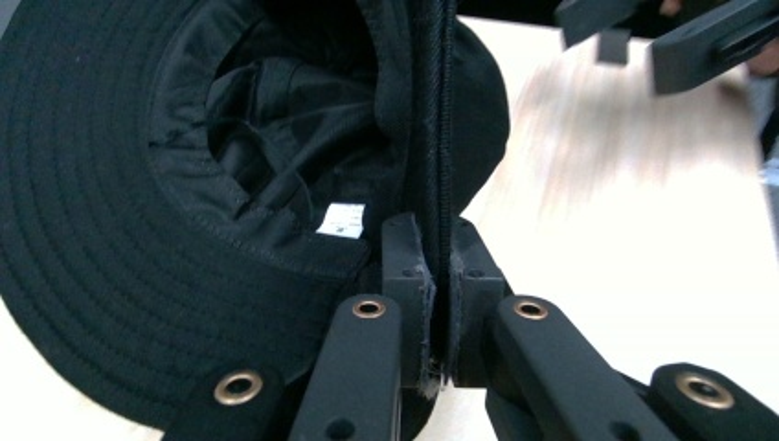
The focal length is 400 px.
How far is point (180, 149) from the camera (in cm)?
21.0
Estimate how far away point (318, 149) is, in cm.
22.1
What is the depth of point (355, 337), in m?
0.064
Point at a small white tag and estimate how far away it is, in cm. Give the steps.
Location: (338, 221)
Opposite edges: (323, 218), (362, 222)
Apparent size = √((362 − 323)² + (222 − 218)²) = 39 px
Physical size ≈ 2.0 cm
Depth = focal length × physical size ÷ apparent size = 400 × 2.0 ÷ 39 = 20.5 cm
